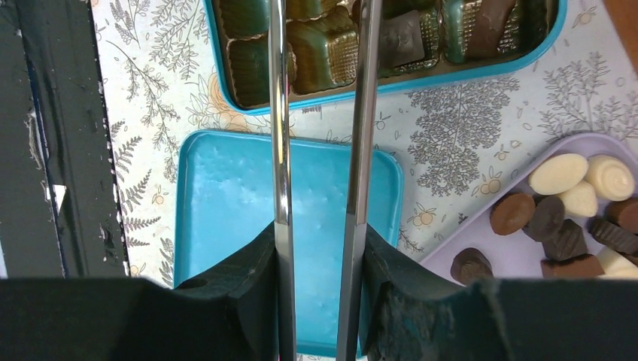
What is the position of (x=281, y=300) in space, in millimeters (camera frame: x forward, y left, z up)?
(108, 14, -39)

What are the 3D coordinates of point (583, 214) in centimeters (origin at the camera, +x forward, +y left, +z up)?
(24.3, -19.8, -2.3)

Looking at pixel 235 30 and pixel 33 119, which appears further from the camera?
pixel 33 119

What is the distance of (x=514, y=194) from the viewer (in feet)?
0.802

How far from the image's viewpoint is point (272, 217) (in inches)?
10.97

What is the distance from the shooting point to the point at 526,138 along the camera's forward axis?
0.255 metres

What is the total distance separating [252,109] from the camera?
213 millimetres

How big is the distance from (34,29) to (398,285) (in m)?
0.361

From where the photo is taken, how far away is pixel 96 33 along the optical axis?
26.9 cm

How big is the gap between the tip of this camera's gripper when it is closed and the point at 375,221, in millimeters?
131

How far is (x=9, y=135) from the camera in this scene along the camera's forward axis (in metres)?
0.285

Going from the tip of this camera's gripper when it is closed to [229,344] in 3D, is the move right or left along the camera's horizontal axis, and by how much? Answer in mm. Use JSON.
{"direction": "left", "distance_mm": 16}

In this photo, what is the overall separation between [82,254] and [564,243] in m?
0.412

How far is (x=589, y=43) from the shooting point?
0.793ft

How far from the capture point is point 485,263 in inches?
10.21

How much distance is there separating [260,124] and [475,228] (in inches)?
7.71

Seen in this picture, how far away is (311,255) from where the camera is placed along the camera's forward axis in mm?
280

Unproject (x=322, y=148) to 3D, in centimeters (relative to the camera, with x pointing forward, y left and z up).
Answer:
(26.7, 0.0, 2.9)

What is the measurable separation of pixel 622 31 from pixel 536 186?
0.127 metres

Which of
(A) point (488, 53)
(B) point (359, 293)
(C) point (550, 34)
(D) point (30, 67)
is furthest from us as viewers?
(D) point (30, 67)

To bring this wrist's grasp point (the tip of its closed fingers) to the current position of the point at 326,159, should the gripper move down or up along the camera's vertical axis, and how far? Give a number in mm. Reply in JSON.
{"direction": "up", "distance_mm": 38}

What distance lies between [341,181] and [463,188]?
0.100 m

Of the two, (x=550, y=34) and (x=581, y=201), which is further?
(x=581, y=201)

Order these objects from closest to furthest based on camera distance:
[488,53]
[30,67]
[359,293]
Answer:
[359,293]
[488,53]
[30,67]

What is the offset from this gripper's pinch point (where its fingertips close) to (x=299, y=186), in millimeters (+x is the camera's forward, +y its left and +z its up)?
(123, 18, 17)

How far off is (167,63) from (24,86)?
0.424 feet
